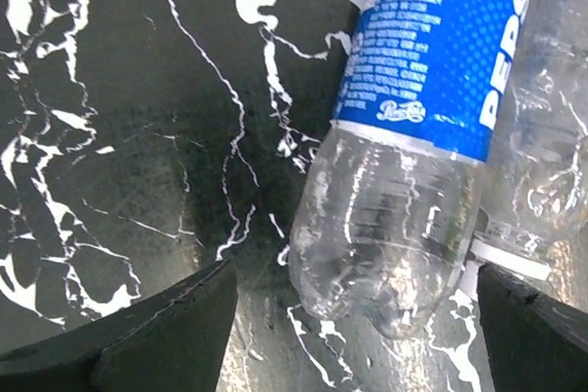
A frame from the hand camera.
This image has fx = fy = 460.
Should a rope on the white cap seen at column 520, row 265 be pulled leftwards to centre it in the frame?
yes
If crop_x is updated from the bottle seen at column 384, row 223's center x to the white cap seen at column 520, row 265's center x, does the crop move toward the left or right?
right
